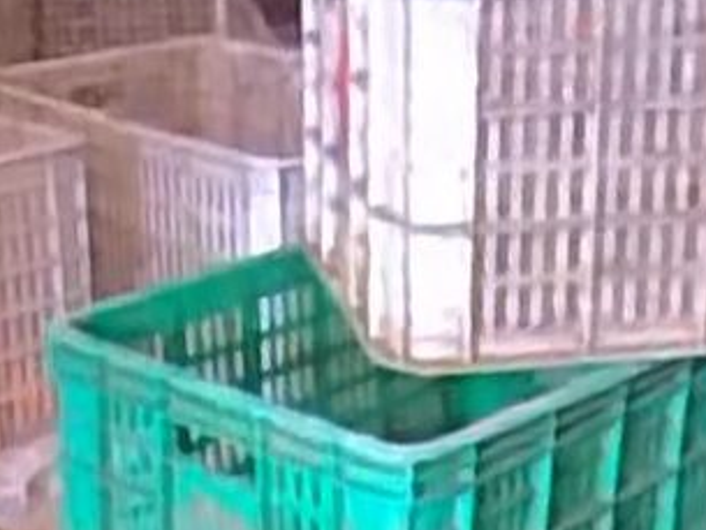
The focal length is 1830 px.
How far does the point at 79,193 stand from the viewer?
163.2 cm

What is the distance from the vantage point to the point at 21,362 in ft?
5.280

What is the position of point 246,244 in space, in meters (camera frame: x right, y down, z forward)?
(-0.098, -0.019, 1.675)

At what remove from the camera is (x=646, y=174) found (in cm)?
116.2

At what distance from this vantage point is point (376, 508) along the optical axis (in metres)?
1.065

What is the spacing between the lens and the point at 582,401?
113.1cm

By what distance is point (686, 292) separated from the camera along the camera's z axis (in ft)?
3.919

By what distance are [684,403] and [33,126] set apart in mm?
716

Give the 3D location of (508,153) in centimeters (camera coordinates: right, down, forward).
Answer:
(9.6, -6.9, 113.4)

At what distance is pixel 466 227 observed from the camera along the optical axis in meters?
1.139

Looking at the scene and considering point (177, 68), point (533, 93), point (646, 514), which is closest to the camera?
point (533, 93)

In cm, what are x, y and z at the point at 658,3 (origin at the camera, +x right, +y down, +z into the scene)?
(19.0, -16.3, 113.0)

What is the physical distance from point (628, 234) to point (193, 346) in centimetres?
36.3

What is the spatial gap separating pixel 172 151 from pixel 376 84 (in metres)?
0.520

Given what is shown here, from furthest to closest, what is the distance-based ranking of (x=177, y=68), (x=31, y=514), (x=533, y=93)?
1. (x=177, y=68)
2. (x=31, y=514)
3. (x=533, y=93)

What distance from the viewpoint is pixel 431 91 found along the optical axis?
43.73 inches

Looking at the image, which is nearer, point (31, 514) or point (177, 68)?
point (31, 514)

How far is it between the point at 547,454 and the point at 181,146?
64.3 centimetres

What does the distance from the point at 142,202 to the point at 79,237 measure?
7.6 centimetres

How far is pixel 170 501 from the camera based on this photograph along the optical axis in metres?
1.202

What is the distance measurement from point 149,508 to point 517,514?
26.0 cm

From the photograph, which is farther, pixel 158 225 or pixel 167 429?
pixel 158 225
